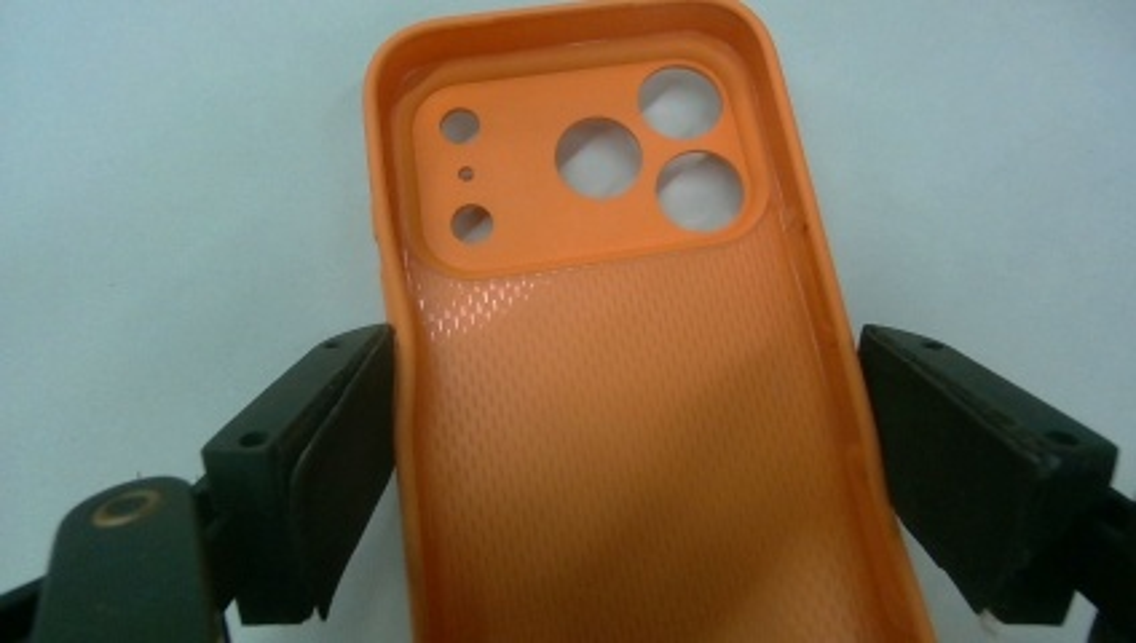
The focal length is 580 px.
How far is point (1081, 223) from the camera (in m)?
0.119
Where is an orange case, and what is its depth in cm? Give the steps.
Location: (641, 478)
Endpoints: (400, 356), (843, 313)
Span in the image = √((843 − 400)² + (356 − 313)²) = 445 px
True span ≈ 6.7 cm
Depth = focal length × true span / span in the image = 580 × 6.7 / 445 = 8.7 cm
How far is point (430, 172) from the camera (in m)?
0.099
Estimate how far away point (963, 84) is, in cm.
12.7
